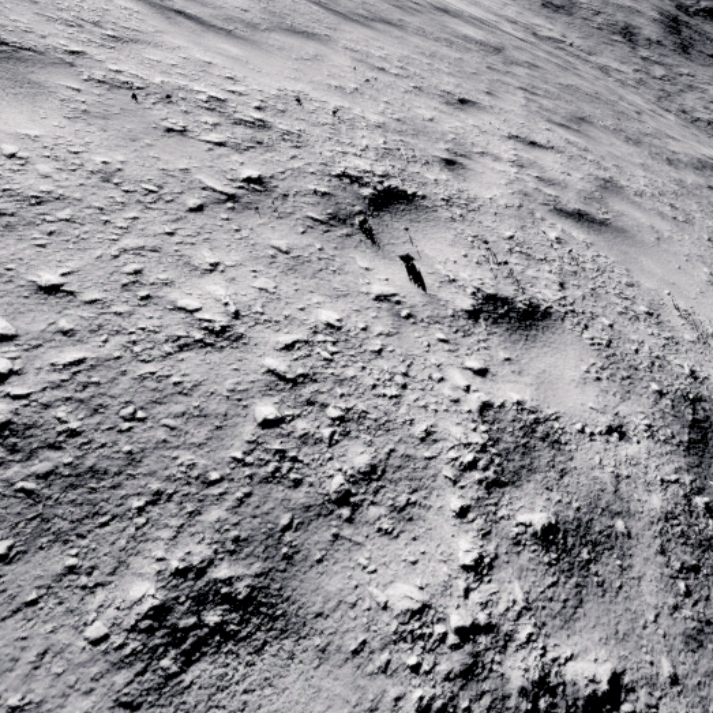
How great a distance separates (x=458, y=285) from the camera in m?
2.30

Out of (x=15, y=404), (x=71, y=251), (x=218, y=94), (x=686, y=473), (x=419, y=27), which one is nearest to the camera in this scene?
(x=15, y=404)

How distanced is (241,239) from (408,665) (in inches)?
64.1

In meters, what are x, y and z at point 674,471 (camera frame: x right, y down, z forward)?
(1.39, 0.50, 1.86)

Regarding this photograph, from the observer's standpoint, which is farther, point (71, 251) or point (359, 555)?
point (71, 251)

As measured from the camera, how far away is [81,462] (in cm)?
105

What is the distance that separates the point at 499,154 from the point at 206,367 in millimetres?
4395

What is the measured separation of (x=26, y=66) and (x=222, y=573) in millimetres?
2681

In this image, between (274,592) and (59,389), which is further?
(59,389)

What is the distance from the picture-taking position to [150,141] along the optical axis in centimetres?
216

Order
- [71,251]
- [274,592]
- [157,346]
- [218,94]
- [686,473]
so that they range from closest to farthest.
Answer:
1. [274,592]
2. [157,346]
3. [71,251]
4. [686,473]
5. [218,94]

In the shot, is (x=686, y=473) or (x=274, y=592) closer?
(x=274, y=592)

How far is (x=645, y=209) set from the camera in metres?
5.25

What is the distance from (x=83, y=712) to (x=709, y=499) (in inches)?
84.4

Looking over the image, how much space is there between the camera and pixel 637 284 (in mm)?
3369

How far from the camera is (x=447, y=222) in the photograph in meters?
2.81

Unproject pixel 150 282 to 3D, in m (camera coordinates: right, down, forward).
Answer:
(-0.70, -0.25, 1.51)

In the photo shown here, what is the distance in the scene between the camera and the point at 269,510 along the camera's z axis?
1.12 m

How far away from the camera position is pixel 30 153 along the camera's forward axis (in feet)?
5.79

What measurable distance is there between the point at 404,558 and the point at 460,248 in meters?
1.94

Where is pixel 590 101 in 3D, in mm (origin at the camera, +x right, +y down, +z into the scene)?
(5673, -6127, 10716)

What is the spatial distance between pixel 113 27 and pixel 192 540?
3726 millimetres

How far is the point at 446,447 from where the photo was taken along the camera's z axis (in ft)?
4.84
